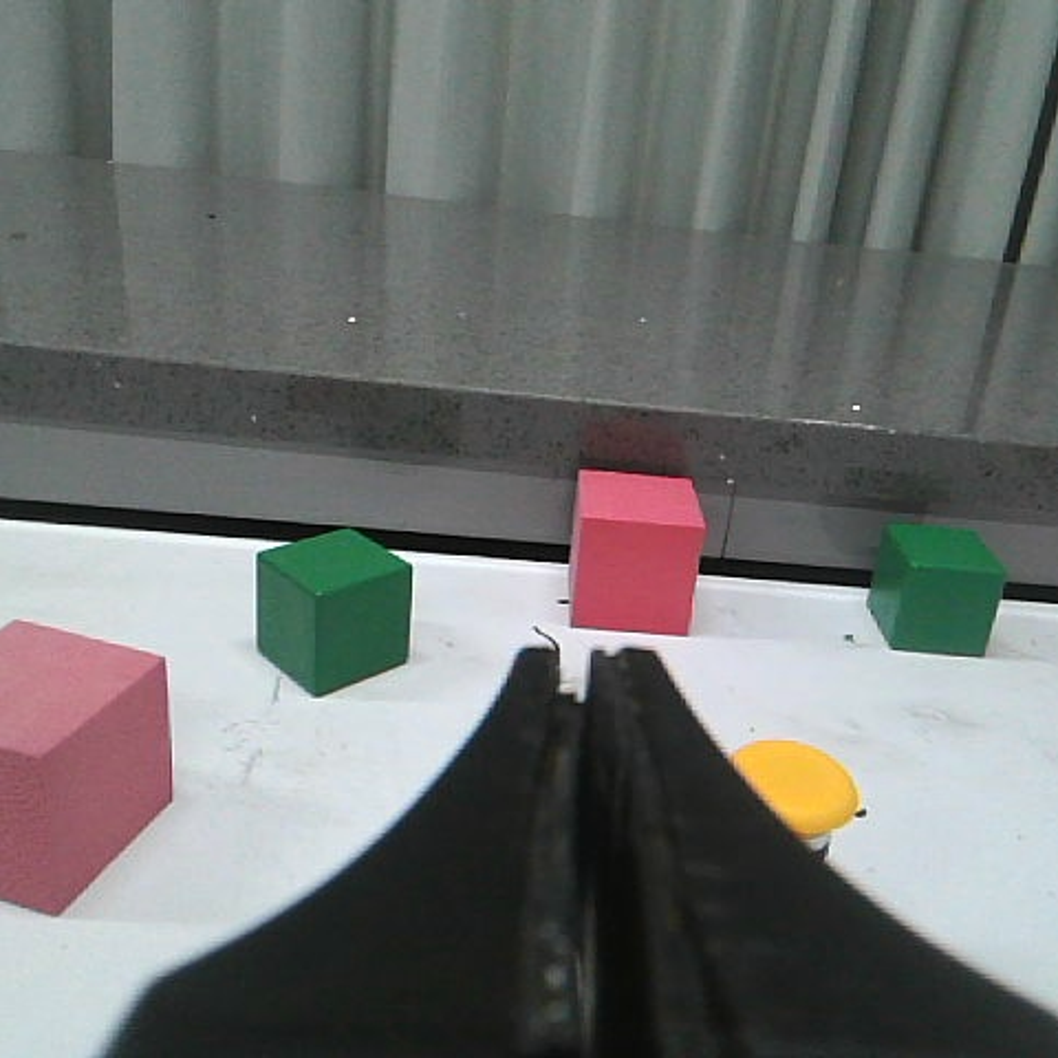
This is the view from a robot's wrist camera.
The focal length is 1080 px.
After turning the image 90 degrees clockwise, is the green cube @ (329, 594) above or below the pinkish-red cube @ (31, 748)? -> Below.
In the camera image, is it false that the pinkish-red cube @ (31, 748) isn't on the green cube @ (329, 594)'s right? -> No.
